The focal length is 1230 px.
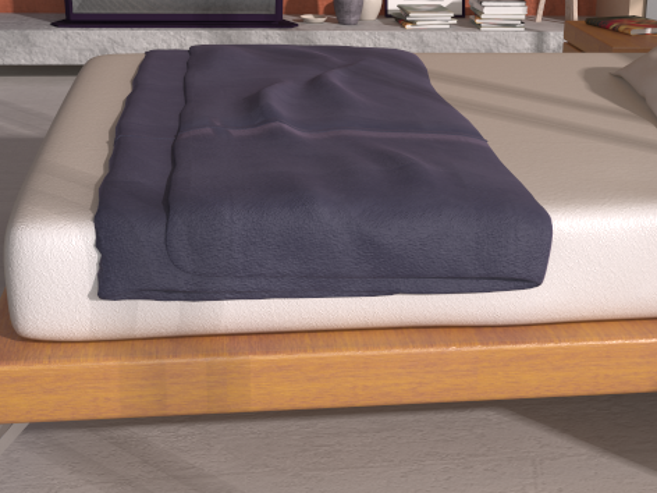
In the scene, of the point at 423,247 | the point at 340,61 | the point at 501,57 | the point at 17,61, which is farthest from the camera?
the point at 17,61

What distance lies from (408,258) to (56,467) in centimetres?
87

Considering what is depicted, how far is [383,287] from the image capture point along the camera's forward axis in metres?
2.45

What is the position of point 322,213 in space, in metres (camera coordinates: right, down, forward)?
(-0.01, -0.06, 2.39)

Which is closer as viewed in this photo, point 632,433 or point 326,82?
point 632,433

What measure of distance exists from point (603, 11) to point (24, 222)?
519cm

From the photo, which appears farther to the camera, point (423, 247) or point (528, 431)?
point (528, 431)

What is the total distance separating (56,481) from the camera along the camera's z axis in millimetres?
2582

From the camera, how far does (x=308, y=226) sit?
7.82ft

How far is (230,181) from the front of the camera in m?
2.52

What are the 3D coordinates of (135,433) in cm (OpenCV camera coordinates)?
(-42, 41, 277)

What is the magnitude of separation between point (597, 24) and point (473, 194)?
250 centimetres

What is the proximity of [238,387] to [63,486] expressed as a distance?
1.41 ft

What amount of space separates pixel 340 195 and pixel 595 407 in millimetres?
892

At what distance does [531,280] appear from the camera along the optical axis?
2.45 meters

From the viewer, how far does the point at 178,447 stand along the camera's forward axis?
8.90ft

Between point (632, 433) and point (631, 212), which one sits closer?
point (631, 212)

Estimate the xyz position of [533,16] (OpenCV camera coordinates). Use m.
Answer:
(1.19, -1.34, 7.05)

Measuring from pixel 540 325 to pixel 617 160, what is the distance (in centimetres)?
50

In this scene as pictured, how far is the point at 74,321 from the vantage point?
7.99ft

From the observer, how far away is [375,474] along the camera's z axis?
2598mm

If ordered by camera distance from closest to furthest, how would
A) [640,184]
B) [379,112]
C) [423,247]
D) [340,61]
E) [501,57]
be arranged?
[423,247] → [640,184] → [379,112] → [340,61] → [501,57]

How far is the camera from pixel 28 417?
242cm
